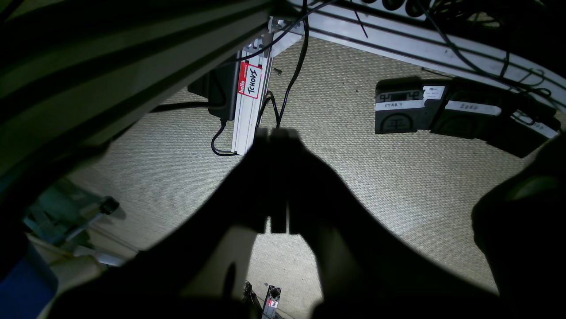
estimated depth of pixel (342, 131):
0.649 m.
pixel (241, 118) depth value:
0.596 m.
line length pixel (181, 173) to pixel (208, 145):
0.207 m.
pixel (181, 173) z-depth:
0.920 m.
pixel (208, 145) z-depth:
0.802 m.
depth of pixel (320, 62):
0.557 m.
